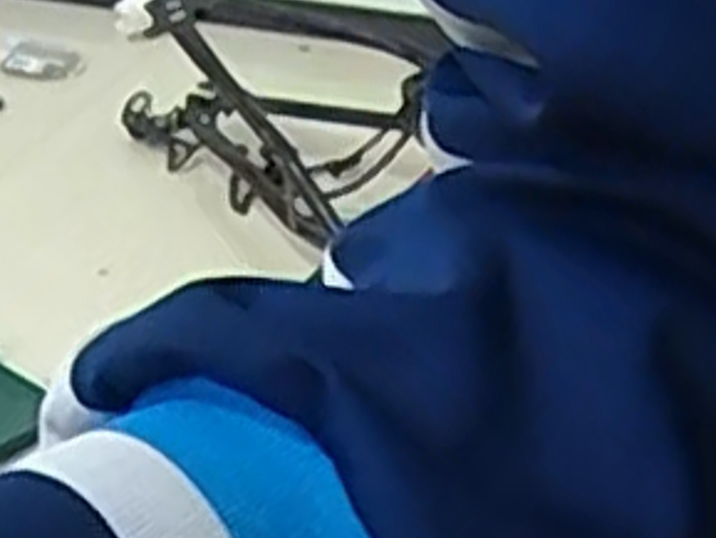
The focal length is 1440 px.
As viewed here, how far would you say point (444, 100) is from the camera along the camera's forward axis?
1.074 ft

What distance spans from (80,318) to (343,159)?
1.106ft

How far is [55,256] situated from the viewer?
1.420m

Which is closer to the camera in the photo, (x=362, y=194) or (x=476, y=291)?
(x=476, y=291)

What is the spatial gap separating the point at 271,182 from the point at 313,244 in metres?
0.178

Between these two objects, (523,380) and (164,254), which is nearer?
(523,380)

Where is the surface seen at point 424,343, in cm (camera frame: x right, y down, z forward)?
(1.1, 1.2, 23.9)

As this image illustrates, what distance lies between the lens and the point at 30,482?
193mm

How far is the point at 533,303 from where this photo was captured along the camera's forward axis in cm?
25.1

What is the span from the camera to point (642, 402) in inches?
9.84

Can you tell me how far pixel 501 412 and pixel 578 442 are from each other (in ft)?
0.047

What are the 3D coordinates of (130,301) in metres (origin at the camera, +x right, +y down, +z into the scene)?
(-0.224, 0.032, 1.406)

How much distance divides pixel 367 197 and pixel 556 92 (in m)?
1.169

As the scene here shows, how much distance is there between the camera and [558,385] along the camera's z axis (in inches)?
9.68

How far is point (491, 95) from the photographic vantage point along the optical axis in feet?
1.016

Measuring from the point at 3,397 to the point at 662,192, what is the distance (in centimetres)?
100.6

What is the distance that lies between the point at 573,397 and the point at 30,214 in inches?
51.15

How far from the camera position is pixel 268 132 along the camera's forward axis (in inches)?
55.10

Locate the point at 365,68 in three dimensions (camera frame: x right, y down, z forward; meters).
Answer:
(0.010, -0.271, 1.933)

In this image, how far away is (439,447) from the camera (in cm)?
23.4

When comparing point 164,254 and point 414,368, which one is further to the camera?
point 164,254
